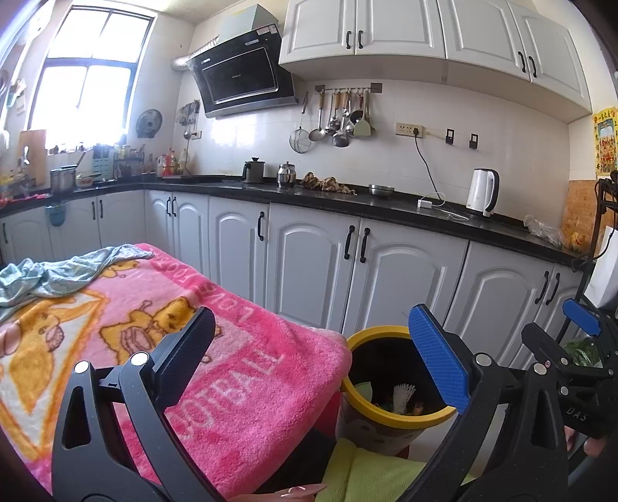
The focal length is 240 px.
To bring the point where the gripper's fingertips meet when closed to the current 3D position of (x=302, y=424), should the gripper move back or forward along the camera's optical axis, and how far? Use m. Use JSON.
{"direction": "forward", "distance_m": 0.090}

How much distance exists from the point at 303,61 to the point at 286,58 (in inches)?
4.13

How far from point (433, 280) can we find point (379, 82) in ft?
3.802

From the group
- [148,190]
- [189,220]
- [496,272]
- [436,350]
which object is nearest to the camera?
[436,350]

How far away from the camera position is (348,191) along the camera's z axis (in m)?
1.245

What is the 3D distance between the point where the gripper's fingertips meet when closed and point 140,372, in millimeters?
93

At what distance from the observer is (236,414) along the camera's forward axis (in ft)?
0.718

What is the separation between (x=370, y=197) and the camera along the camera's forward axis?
1.071 meters

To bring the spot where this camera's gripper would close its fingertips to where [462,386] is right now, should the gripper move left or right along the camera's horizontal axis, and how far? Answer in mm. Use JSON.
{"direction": "right", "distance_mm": 52}

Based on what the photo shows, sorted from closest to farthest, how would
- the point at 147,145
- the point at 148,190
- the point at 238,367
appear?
the point at 238,367 < the point at 148,190 < the point at 147,145

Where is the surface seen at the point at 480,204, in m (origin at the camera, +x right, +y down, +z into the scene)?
(0.801, -0.191, 0.891)

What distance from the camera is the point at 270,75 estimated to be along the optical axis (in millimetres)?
1240

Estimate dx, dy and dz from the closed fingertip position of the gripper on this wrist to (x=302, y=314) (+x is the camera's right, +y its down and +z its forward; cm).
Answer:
(-2.9, 27.3, 90.5)

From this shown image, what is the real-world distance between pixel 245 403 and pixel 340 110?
146.9cm

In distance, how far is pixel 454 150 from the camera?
3.429ft

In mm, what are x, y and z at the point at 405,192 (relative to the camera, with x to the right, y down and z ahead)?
(538, -295, 1224)

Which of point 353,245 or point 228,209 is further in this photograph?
point 228,209

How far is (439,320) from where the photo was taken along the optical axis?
75.5 cm

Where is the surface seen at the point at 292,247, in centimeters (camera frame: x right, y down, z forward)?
(-6.5, 0.7, 97.5)

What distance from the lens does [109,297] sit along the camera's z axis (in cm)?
37.4

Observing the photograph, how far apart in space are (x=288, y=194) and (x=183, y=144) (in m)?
1.748

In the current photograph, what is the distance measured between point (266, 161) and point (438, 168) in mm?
1126

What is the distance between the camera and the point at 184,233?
132.2 centimetres

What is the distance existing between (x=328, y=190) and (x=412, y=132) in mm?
593

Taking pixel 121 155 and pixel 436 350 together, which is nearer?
pixel 436 350

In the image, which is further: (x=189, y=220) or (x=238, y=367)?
(x=189, y=220)

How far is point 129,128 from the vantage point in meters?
1.562
